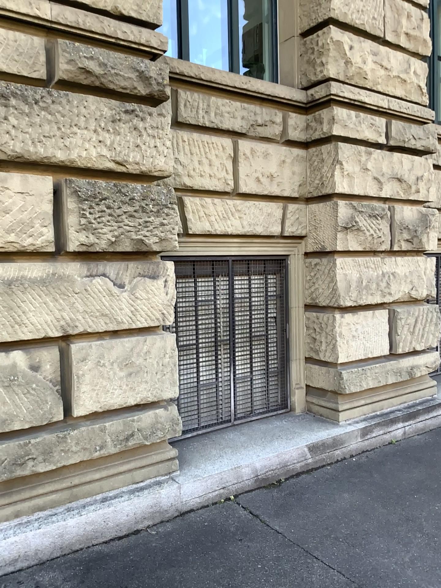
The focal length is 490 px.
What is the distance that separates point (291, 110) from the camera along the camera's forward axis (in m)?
4.42

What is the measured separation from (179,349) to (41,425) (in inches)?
58.7

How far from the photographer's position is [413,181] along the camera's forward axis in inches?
193

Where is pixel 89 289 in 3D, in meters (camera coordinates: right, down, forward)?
(-0.80, 0.01, 2.99)

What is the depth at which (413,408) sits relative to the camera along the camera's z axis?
15.9 feet

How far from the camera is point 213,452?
3.71m

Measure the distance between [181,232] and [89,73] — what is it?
1.27m

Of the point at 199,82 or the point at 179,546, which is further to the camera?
the point at 199,82

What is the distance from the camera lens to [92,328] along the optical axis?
301 cm

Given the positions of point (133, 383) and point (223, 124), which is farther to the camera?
point (223, 124)

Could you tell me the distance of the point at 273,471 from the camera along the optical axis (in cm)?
373

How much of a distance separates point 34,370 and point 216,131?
7.75 feet

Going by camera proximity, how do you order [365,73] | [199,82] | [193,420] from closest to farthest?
[199,82]
[193,420]
[365,73]

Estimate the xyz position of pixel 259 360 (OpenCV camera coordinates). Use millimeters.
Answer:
(383, 699, 4656)

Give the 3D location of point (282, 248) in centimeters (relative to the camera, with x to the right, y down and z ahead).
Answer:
(58, -36, 447)

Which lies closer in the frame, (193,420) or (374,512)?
(374,512)

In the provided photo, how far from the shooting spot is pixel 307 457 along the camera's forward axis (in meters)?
3.96

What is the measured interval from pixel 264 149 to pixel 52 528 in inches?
130

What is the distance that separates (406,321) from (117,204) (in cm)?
320

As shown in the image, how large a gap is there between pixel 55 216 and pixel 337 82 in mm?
2936

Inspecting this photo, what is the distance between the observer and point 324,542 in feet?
9.63

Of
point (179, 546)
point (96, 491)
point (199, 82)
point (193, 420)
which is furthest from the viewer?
point (193, 420)

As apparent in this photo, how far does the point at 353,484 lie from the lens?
3656mm
